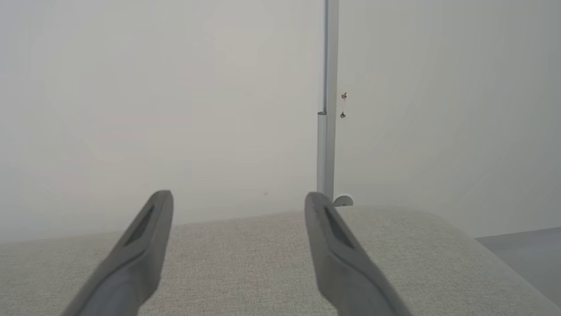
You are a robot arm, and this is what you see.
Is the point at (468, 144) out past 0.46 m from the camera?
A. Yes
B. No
A.

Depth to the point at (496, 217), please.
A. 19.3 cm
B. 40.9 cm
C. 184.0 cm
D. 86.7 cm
D.

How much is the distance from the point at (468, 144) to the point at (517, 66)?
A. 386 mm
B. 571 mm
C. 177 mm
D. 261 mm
C.

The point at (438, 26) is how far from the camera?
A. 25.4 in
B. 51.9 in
A.

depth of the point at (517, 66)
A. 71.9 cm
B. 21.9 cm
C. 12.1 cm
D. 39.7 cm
A.

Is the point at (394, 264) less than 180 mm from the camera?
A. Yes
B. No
B.

